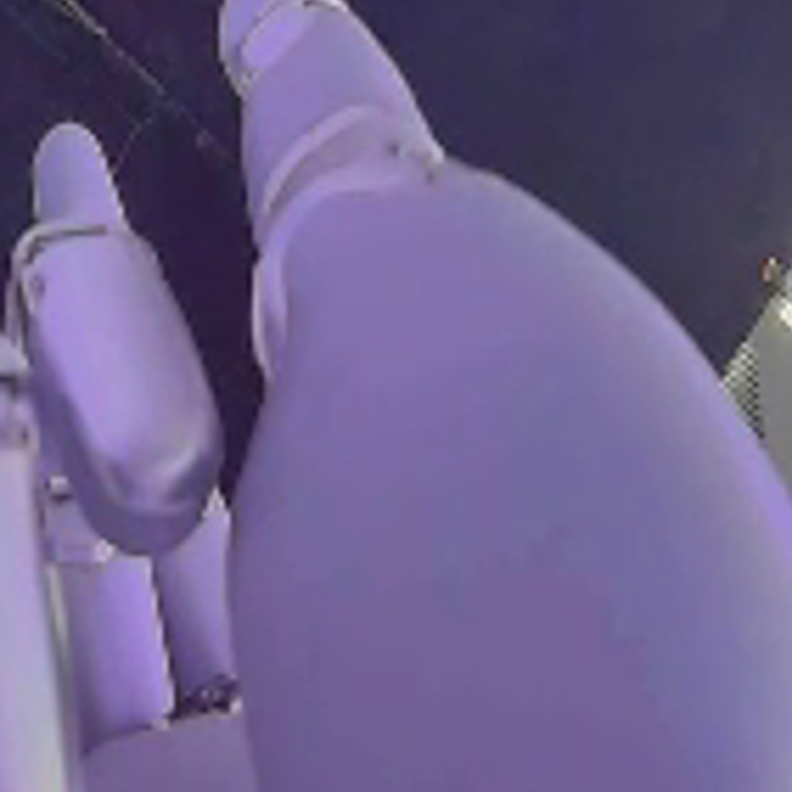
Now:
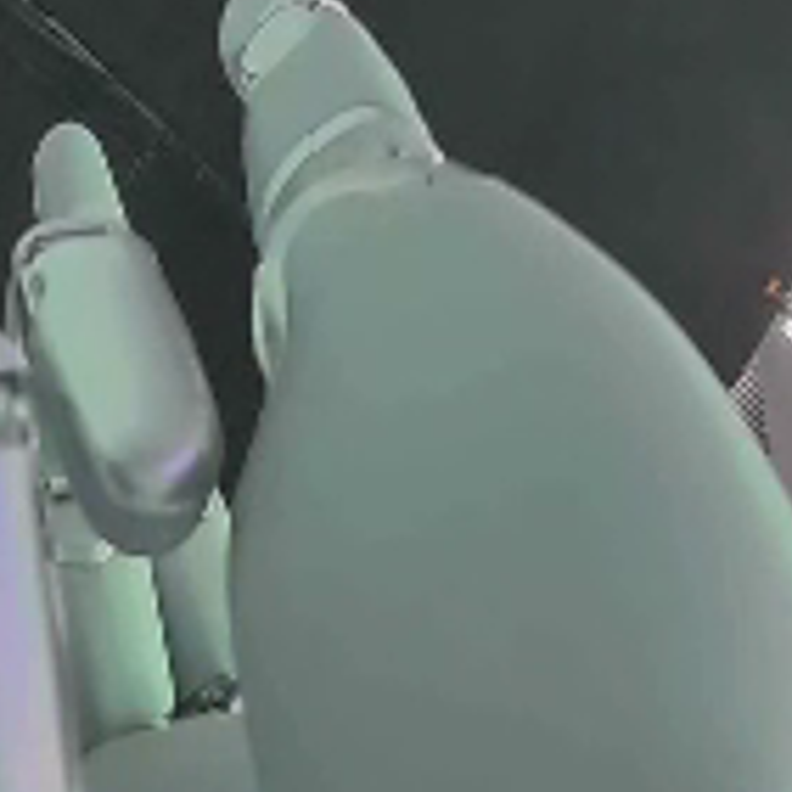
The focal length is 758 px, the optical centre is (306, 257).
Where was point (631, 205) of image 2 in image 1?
[629, 183]
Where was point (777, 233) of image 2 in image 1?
[775, 217]
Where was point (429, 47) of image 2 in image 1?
[429, 20]
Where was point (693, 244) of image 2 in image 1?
[690, 225]
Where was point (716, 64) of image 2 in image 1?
[717, 46]
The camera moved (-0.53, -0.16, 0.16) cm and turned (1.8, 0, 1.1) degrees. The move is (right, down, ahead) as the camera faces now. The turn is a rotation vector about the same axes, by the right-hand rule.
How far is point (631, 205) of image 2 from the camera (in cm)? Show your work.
In image 1: (629, 183)
Lens distortion: too large to triangulate
Depth by eye ≈ 104.1 cm
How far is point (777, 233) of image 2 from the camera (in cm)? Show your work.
In image 1: (775, 217)
Lens distortion: too large to triangulate
Depth by eye ≈ 104.3 cm
